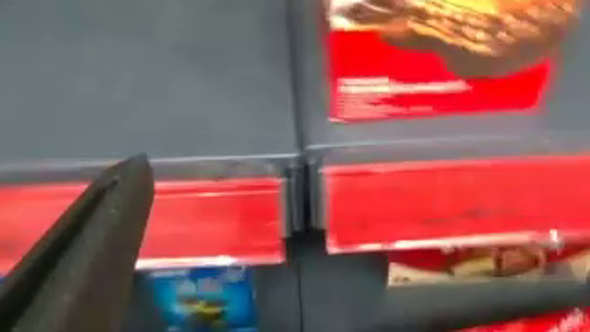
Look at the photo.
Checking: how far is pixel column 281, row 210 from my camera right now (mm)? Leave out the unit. 251
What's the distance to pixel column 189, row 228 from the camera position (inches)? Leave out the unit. 10.0
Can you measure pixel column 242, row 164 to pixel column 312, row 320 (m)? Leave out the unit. 0.417
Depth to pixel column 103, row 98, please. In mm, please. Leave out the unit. 279
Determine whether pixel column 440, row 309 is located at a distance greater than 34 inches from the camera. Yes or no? no
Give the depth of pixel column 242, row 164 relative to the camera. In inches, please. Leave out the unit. 9.9
